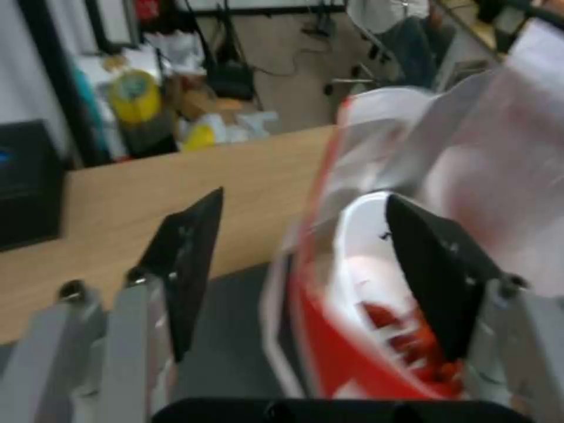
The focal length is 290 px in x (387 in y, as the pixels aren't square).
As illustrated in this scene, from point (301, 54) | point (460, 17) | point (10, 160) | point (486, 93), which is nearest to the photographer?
point (486, 93)

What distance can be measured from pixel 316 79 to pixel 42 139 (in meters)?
2.246

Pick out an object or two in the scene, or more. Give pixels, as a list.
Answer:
- bag (353, 358)
- white bowl (362, 236)

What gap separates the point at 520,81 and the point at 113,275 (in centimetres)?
57.4

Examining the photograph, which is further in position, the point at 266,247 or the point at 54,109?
the point at 54,109

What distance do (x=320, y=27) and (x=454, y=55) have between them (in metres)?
1.892

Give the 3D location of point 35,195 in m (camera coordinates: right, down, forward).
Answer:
(-0.359, -0.019, 0.410)

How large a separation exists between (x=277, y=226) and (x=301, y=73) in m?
2.152

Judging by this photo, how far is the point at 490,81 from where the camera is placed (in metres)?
0.321

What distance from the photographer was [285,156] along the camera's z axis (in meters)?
0.631

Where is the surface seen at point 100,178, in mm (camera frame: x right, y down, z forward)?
(-350, -50, 545)

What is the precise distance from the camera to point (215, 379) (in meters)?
0.393

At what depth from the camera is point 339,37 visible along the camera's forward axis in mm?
2873

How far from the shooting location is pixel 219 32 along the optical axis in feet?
7.984

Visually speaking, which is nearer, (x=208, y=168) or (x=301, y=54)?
(x=208, y=168)

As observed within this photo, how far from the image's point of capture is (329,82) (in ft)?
8.008

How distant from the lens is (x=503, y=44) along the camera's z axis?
1.137 m

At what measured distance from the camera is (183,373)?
0.392m
